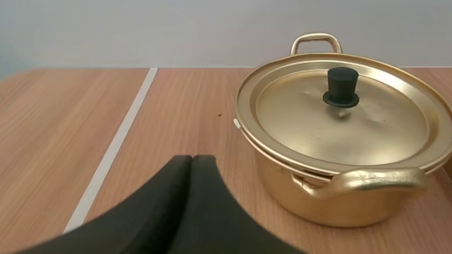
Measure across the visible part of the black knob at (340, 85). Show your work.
Actual size: about 3.2 cm
Edges: (340, 67), (340, 108)
Size in the image = 108 - 67 = 41 px
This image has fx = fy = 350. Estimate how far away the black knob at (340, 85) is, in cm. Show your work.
Distance from the camera = focal length * actual size / size in the image = 350 * 3.2 / 41 = 27.3 cm
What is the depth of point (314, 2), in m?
0.438
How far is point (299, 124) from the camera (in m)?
0.256
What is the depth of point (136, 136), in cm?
36.7
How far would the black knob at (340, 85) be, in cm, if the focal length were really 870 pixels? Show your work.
Distance from the camera = focal length * actual size / size in the image = 870 * 3.2 / 41 = 67.9 cm
